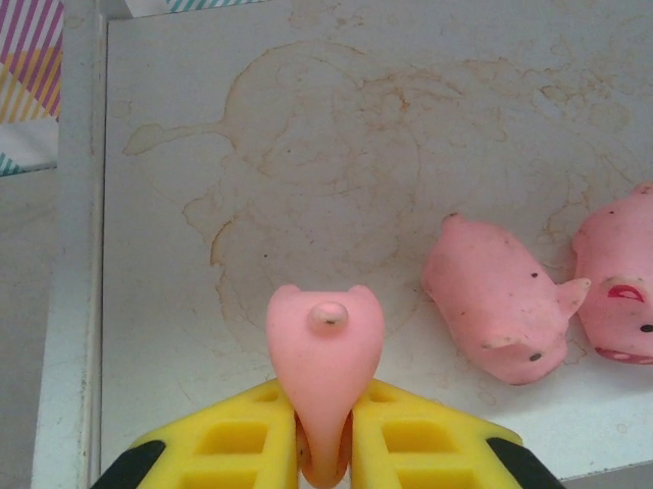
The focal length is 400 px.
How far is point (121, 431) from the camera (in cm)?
11.2
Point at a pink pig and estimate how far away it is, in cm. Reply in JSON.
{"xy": [506, 315], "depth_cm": 9.9}
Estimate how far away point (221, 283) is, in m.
0.129
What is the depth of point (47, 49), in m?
0.388
